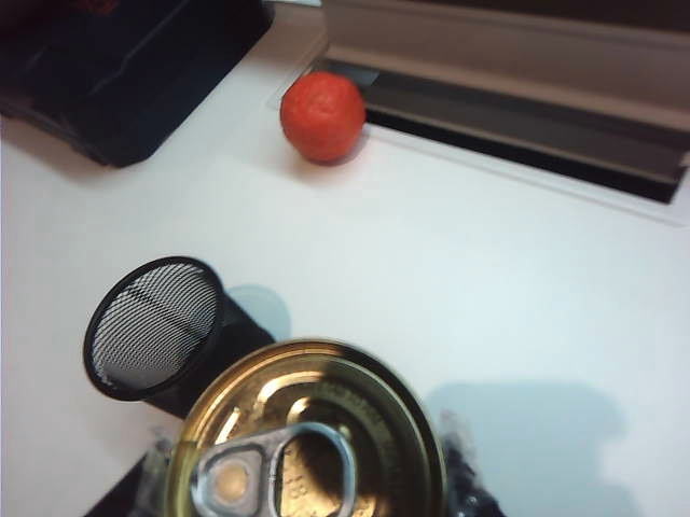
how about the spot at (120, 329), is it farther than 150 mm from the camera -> yes
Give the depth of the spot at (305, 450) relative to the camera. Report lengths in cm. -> 9.3 cm
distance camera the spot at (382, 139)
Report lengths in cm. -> 45.2 cm
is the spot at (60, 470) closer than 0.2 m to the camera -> no
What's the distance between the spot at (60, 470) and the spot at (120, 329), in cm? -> 14.6 cm
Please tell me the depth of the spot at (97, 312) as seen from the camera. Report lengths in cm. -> 30.1 cm
